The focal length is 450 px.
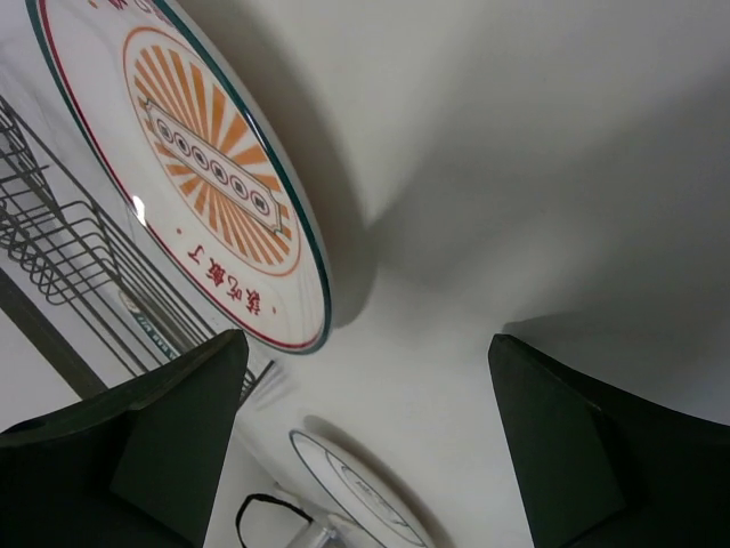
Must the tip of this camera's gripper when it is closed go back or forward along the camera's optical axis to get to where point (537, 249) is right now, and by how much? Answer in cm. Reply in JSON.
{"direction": "back", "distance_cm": 2.9}

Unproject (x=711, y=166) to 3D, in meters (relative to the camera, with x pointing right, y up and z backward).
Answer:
(0.063, 0.021, -0.082)

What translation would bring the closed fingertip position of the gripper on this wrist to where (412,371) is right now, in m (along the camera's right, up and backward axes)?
(0.021, -0.022, -0.063)

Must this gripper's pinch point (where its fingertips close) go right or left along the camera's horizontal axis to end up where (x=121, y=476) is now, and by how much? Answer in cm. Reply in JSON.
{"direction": "left", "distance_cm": 4.0}

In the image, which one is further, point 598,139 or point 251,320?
point 251,320

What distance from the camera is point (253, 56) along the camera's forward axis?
0.15 meters

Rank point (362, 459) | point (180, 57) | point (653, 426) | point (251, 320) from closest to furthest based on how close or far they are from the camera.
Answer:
point (653, 426), point (180, 57), point (251, 320), point (362, 459)

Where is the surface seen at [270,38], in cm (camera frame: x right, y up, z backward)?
(-3.2, 7.5, -13.9)

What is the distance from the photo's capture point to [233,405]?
140 mm

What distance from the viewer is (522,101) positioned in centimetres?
9.8

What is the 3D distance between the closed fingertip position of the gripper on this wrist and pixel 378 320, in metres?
0.06

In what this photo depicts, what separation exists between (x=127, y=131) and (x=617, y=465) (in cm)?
28.7

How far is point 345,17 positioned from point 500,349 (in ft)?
0.34

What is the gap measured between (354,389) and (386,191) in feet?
0.54

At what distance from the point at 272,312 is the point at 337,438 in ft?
0.57

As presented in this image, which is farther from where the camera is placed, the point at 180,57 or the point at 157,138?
the point at 157,138

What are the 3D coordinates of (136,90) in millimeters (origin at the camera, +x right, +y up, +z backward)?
(-117, 93, -220)

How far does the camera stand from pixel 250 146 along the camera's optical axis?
0.579ft

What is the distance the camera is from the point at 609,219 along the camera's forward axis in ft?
0.33

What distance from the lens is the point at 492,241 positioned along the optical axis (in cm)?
12.9

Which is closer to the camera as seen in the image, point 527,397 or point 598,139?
point 598,139

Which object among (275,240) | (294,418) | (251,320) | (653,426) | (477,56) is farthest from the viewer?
(294,418)

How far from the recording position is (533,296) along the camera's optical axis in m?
0.13

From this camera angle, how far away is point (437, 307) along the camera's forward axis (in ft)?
0.55

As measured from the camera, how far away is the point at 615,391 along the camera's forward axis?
0.310 ft

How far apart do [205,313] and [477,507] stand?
0.29m

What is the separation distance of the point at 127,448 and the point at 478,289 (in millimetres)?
106
